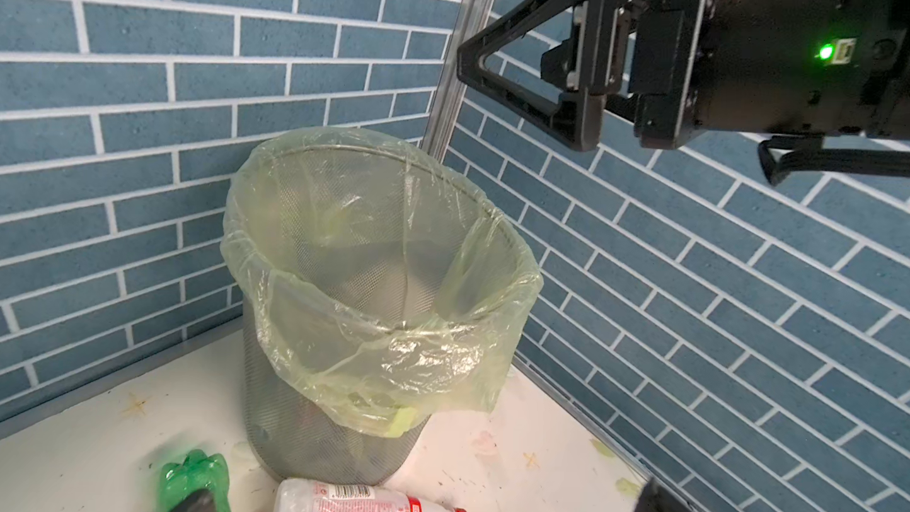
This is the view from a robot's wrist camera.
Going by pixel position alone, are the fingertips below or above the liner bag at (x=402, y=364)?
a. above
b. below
b
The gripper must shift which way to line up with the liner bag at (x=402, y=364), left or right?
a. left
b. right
a
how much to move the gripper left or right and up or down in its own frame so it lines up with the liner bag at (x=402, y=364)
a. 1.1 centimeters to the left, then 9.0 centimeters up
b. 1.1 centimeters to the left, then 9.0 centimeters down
b
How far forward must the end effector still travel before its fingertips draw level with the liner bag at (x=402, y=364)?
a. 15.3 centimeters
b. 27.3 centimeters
a
